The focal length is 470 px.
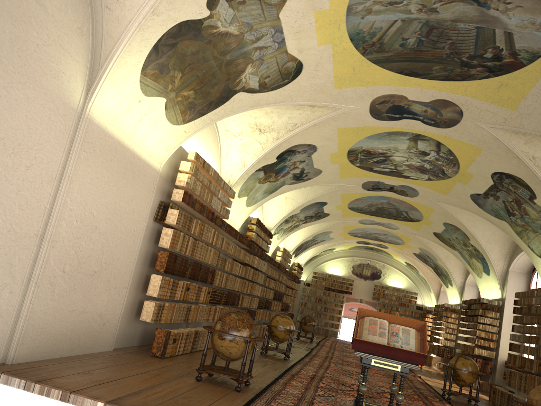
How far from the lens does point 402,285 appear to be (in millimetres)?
38123

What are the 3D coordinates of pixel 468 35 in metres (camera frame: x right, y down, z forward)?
(3.84, -3.42, 9.06)

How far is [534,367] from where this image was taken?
535 inches

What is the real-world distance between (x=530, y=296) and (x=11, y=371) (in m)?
14.6

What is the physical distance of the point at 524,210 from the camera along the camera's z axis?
1495cm

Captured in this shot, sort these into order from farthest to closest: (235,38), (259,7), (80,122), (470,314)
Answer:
(470,314) > (235,38) > (259,7) > (80,122)

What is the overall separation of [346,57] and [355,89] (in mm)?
1575

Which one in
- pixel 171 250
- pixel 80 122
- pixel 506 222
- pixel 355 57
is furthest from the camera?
pixel 506 222

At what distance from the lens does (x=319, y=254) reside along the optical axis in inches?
1514

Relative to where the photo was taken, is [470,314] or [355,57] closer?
[355,57]

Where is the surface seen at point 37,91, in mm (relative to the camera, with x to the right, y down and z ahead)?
(-3323, -1725, 6673)

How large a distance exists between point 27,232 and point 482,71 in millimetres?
9319

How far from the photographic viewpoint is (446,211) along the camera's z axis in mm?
20196

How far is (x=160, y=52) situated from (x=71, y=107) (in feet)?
6.17

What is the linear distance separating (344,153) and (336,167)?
159 centimetres

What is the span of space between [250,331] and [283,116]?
679 cm

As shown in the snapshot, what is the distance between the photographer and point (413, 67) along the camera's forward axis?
1061 cm

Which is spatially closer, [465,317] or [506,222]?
[506,222]

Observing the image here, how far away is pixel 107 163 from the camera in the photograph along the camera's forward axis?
8.58 meters

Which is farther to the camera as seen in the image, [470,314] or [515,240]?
[470,314]

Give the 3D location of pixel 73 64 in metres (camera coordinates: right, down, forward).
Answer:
(-3.08, -2.31, 7.32)

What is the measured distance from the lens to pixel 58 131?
7.27 meters

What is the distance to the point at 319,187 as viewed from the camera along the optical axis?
819 inches
